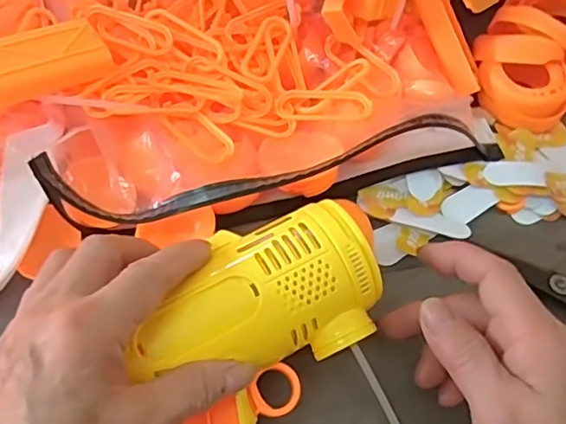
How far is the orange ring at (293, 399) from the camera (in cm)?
27.0
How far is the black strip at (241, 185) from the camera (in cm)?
31.2
